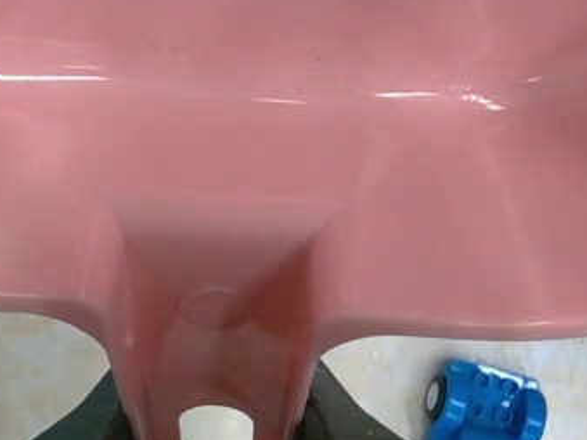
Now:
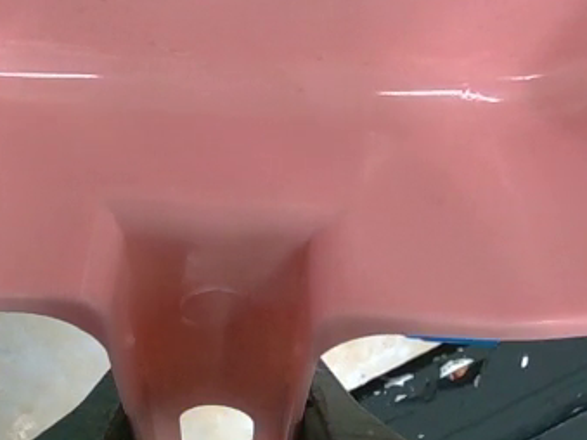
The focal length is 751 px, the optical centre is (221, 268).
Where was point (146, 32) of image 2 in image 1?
moved
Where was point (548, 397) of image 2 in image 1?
out of view
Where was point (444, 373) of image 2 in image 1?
out of view
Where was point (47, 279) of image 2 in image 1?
moved
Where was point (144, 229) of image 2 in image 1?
moved
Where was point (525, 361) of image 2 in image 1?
out of view
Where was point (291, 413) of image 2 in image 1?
on the gripper
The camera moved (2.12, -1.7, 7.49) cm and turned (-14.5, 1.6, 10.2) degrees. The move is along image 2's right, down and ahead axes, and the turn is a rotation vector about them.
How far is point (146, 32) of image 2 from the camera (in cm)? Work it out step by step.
Match in image 1: it moved, so can't triangulate
Estimated depth ~ 9.7 cm
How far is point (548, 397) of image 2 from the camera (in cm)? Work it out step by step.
Match in image 1: out of view, so can't triangulate
Estimated depth ~ 38.1 cm
